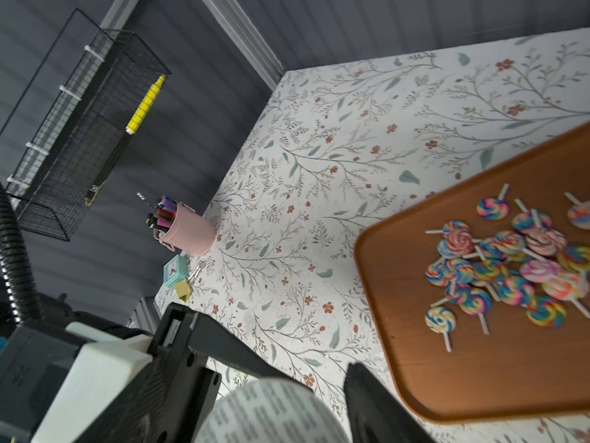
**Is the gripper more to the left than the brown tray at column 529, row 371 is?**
yes

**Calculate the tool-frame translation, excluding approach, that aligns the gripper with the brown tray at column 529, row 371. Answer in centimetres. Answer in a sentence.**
The gripper should go 24cm to the right and 12cm down.

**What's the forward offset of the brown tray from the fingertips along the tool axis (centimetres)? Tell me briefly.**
9cm from the fingertips.

